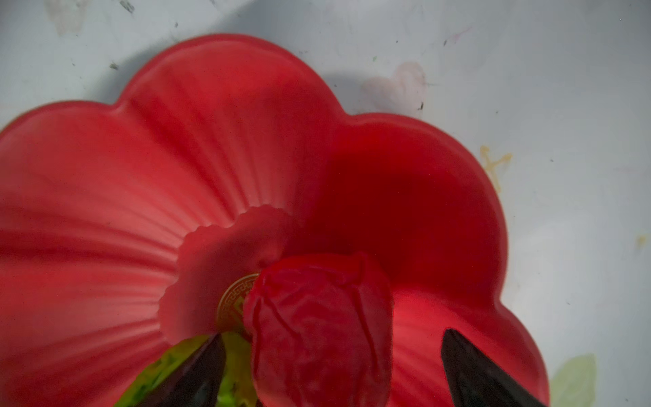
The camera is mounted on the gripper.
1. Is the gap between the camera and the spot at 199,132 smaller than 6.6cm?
no
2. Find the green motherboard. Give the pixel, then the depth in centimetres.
I can't find the green motherboard in this picture.
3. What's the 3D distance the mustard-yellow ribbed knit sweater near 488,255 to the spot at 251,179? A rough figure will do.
I can't spot any mustard-yellow ribbed knit sweater.
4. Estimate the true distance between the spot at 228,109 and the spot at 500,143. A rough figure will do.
15cm
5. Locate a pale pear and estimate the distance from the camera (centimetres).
This image doesn't seem to have a pale pear in it.
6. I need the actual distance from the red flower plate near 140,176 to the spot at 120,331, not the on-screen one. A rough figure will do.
9cm
